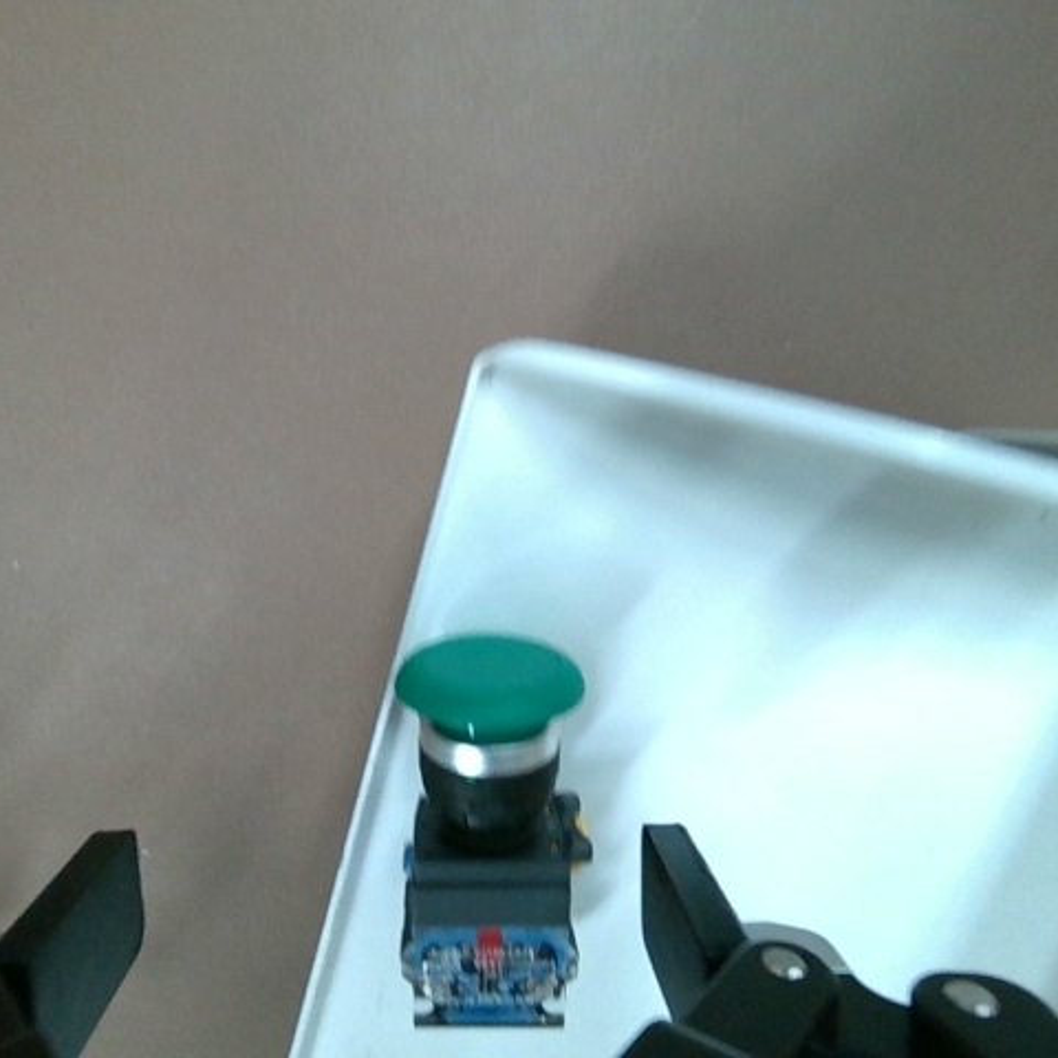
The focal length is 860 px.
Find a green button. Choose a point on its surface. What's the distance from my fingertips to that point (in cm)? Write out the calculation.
Where the fingertips would meet: at (389, 843), depth ≈ 16.4 cm
Green button: at (488, 688), depth ≈ 18.4 cm
Forward = object depth − fingertip depth = 18.4 − 16.4 = 2.0 cm
Right of the fingertips ≈ 2.0 cm
Down from the fingertips ≈ -2.6 cm
Distance = √(forward² + right² + down²) = √(2.0² + 2.0² + (-2.6)²) = 3.8 cm
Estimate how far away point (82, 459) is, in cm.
27.1
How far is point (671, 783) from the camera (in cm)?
26.5
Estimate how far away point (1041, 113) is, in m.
0.243
